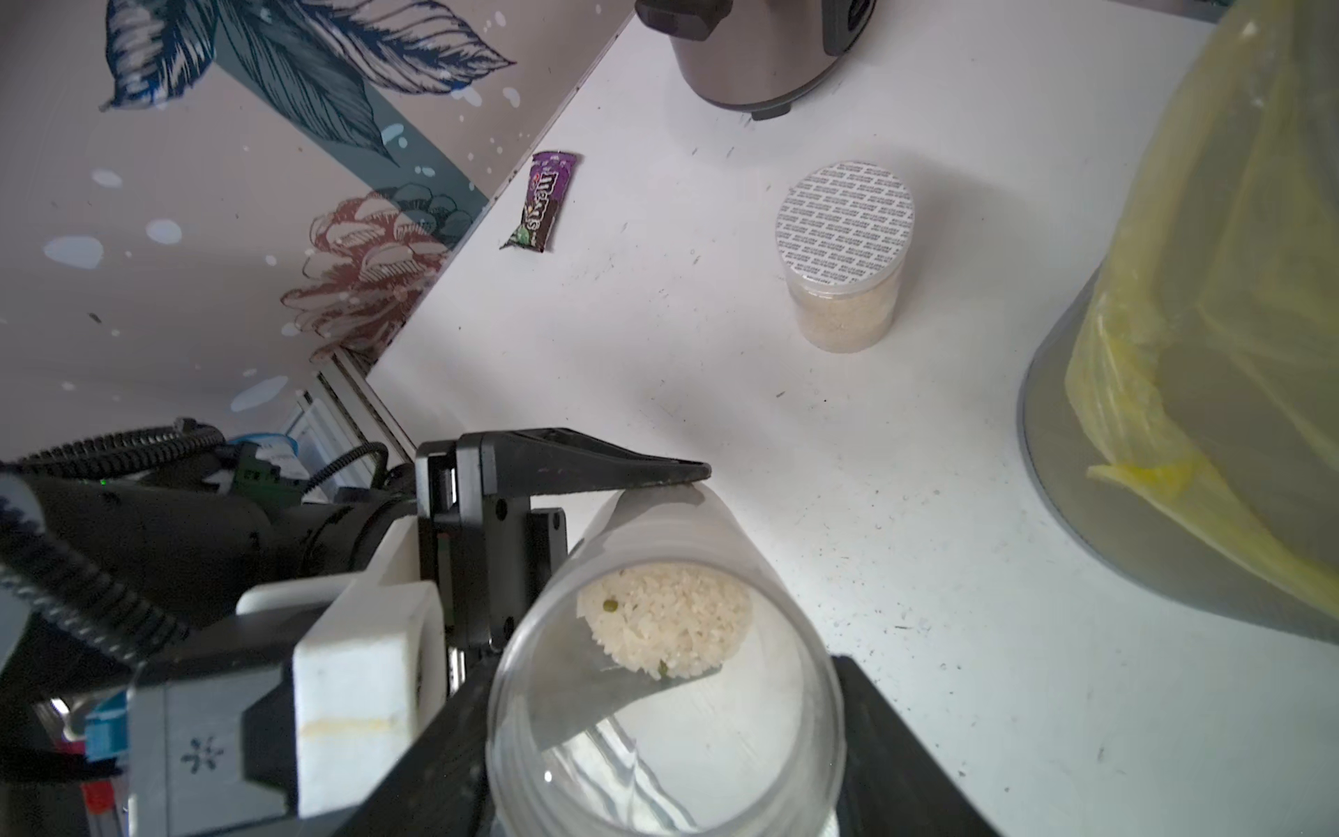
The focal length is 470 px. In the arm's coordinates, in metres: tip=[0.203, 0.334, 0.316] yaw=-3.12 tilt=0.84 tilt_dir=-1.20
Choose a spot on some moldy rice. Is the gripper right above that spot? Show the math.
Moldy rice: pixel (667, 616)
Going straight down, the gripper lands at: (805, 603)
Gap right in the picture ~ -0.022 m
Gap up in the picture ~ 0.006 m, after correcting for the viewing angle (in raw pixels, the point is below the landing spot)
Picture right, in the arm's axes = (cos(yaw), sin(yaw)) = (cos(-3.12), sin(-3.12)) = (-1.000, -0.022)
Picture up, in the arm's axes = (-sin(yaw), cos(yaw)) = (0.022, -1.000)
Move = gap right * picture right + gap up * picture up = -0.022 * (-1.000, -0.022) + 0.006 * (0.022, -1.000) = (0.022, -0.006) m
Goal = tip + move = (0.203, 0.334) + (0.022, -0.006) = (0.225, 0.328) m
Length of the move = sqrt(0.022**2 + (-0.006)**2) = 0.023 m
Lined up (within 0.02 m)? 0.023 >= 0.02, so no
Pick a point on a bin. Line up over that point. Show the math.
Bin: pixel (1051, 449)
Going straight down, the gripper lands at: (805, 603)
Gap right in the picture ~ 0.160 m
Gap up in the picture ~ 0.090 m
Picture right, in the arm's axes = (cos(yaw), sin(yaw)) = (cos(-3.12), sin(-3.12)) = (-1.000, -0.022)
Picture up, in the arm's axes = (-sin(yaw), cos(yaw)) = (0.022, -1.000)
Move = gap right * picture right + gap up * picture up = 0.160 * (-1.000, -0.022) + 0.090 * (0.022, -1.000) = (-0.158, -0.094) m
Goal = tip + move = (0.203, 0.334) + (-0.158, -0.094) = (0.045, 0.240) m
Length of the move = sqrt((-0.158)**2 + (-0.094)**2) = 0.184 m
Lined up already (within 0.02 m)? 0.184 >= 0.02, so no
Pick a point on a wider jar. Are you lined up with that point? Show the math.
Wider jar: pixel (844, 304)
Going straight down, the gripper lands at: (805, 603)
Gap right in the picture ~ 0.049 m
Gap up in the picture ~ 0.182 m
Picture right, in the arm's axes = (cos(yaw), sin(yaw)) = (cos(-3.12), sin(-3.12)) = (-1.000, -0.022)
Picture up, in the arm's axes = (-sin(yaw), cos(yaw)) = (0.022, -1.000)
Move = gap right * picture right + gap up * picture up = 0.049 * (-1.000, -0.022) + 0.182 * (0.022, -1.000) = (-0.045, -0.183) m
Goal = tip + move = (0.203, 0.334) + (-0.045, -0.183) = (0.158, 0.151) m
Length of the move = sqrt((-0.045)**2 + (-0.183)**2) = 0.188 m
Lined up (within 0.02 m)? 0.188 >= 0.02, so no
